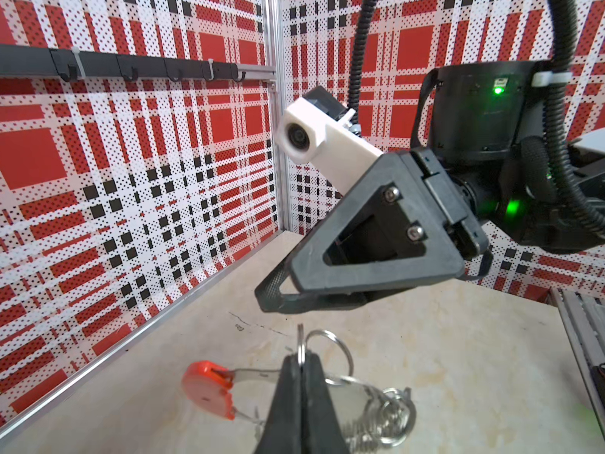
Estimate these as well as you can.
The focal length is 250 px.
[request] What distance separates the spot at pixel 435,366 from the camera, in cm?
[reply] 43.8 centimeters
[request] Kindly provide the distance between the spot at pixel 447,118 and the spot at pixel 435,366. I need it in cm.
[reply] 41.0 centimeters
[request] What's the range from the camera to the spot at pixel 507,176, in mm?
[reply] 181 millimeters
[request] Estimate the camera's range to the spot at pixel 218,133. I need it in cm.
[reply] 62.7 centimeters
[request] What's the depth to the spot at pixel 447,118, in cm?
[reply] 18.0 centimeters
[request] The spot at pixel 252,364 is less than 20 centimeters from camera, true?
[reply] No
